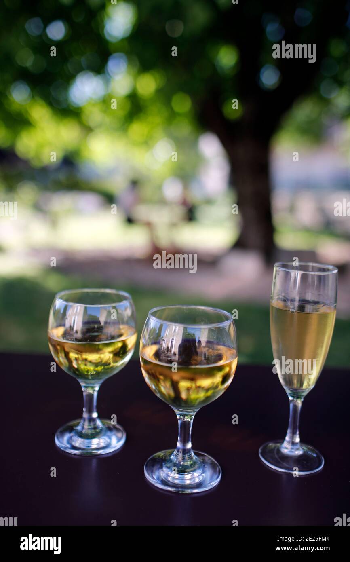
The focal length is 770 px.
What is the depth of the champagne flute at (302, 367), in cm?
64.5
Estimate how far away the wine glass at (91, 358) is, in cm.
64.6
